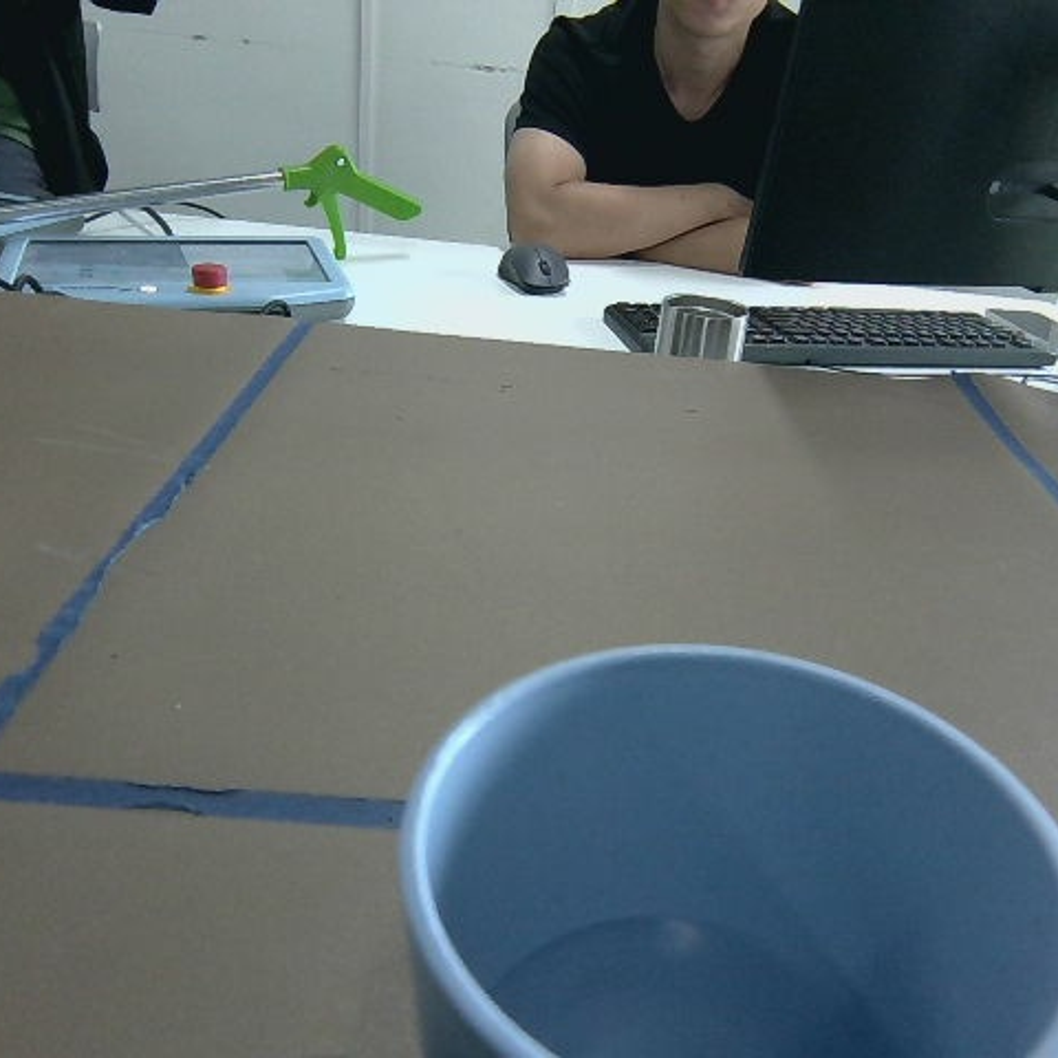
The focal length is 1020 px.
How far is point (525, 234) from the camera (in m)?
1.24
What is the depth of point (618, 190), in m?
1.24
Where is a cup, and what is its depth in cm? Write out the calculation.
Location: (704, 329)
Edge pixels: (660, 322), (743, 334)
Apparent span = sqrt((743 - 660)**2 + (334 - 322)**2) = 84 px
Physical span ~ 5.5 cm
Depth = focal length * physical span / apparent span = 1020 * 5.5 / 84 = 66.8 cm
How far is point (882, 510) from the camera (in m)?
0.46
